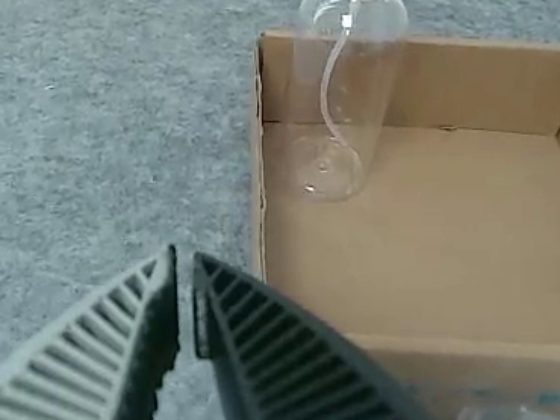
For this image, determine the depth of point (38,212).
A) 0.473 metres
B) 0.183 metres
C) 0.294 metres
C)

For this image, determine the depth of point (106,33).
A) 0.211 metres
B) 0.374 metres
B)

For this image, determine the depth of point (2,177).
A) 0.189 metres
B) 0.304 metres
B)

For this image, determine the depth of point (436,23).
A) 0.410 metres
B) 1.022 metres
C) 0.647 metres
A)

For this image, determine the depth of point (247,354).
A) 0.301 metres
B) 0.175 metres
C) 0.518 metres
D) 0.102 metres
D)

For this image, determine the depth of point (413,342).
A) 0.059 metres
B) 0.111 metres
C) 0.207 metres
C)

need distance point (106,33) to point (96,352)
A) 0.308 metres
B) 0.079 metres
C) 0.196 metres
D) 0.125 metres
A)

